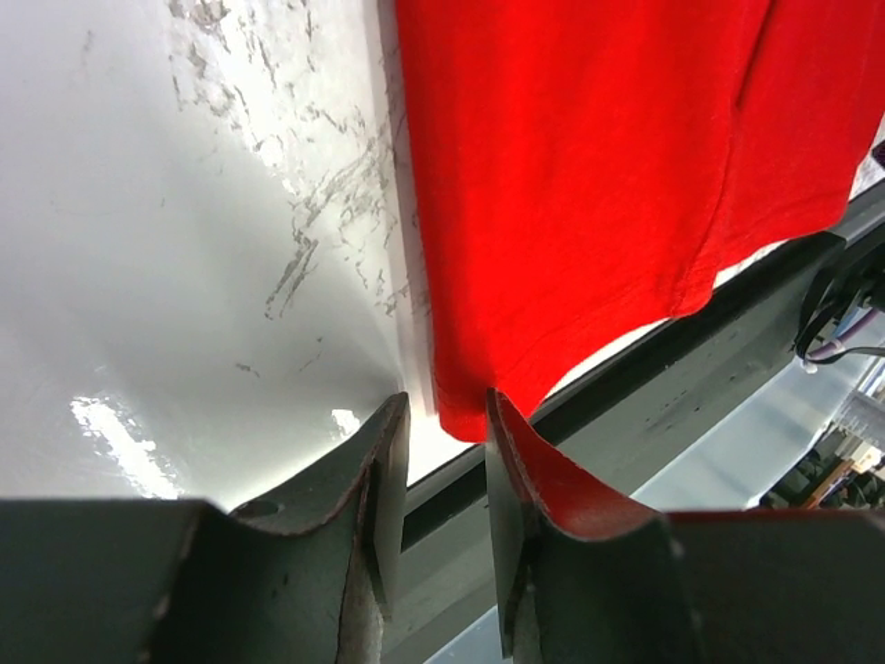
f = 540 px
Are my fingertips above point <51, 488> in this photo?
yes
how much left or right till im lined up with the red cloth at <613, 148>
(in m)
0.044 meters right
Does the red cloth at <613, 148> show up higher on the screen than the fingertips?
yes
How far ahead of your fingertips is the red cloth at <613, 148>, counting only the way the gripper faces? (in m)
0.046 meters
